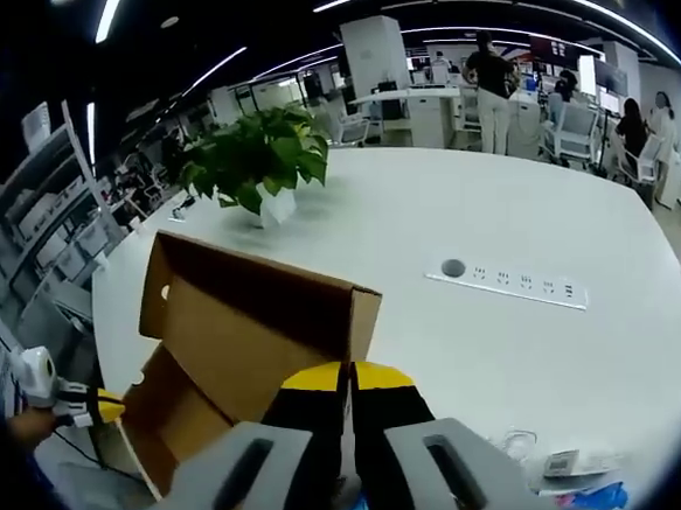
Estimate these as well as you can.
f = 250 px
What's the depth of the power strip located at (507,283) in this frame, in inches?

Around 12.5 inches

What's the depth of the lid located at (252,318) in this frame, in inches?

Around 7.7 inches

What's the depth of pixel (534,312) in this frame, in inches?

Around 10.5 inches

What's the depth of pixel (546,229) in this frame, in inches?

Around 14.6 inches

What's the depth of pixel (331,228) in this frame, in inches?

Around 21.5 inches

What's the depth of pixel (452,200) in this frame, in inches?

Around 20.4 inches

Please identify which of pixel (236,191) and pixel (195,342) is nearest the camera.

Pixel (195,342)

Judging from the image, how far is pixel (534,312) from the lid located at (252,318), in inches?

Around 14.2 inches

